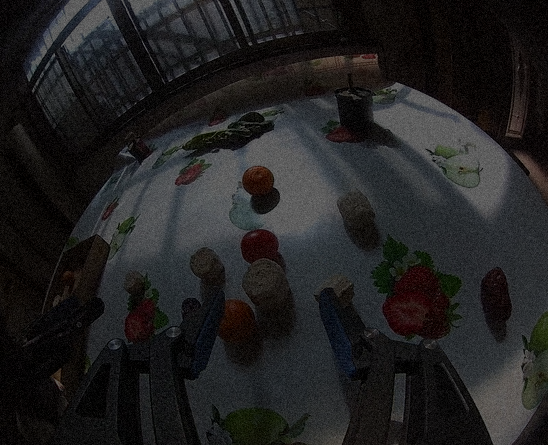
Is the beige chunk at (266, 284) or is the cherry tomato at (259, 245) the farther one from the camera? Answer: The cherry tomato.
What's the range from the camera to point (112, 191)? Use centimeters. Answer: 47.8cm.
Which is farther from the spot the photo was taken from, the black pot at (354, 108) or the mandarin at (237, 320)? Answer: The black pot.
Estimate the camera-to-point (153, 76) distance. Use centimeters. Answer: 91.0cm.
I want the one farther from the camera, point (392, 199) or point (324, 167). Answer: Point (324, 167).
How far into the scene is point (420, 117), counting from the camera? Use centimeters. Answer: 23.6cm.
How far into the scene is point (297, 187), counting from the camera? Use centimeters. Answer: 23.0cm.
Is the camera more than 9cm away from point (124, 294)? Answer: Yes.
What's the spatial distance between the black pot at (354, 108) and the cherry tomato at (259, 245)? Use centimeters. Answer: 24.5cm.
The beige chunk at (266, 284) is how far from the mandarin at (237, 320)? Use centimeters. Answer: 3.2cm.
